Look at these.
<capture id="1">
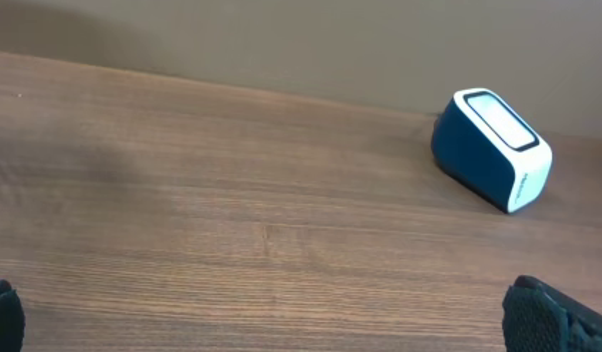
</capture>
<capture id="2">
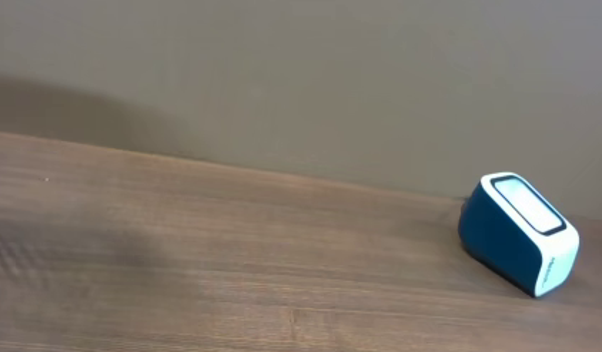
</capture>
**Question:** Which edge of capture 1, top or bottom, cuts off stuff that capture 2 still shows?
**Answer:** Top.

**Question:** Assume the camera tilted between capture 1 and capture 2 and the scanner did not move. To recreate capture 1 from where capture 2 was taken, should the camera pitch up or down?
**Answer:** Down.

